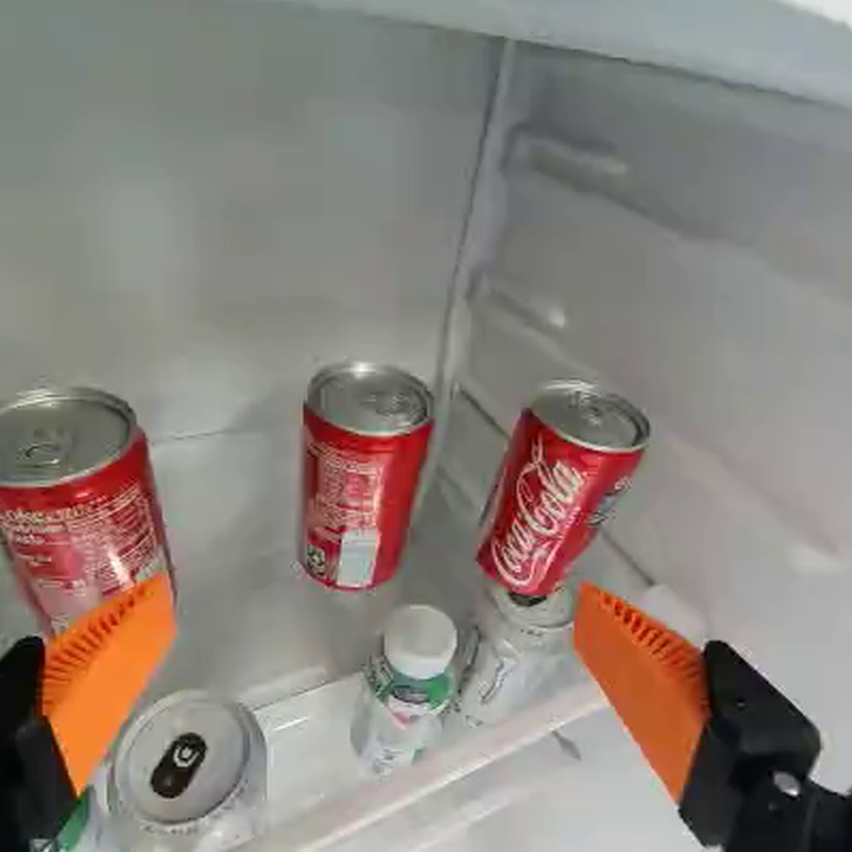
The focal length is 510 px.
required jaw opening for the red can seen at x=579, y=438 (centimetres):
5.2
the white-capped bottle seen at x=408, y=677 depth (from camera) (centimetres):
28.8
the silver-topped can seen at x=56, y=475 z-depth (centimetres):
16.1
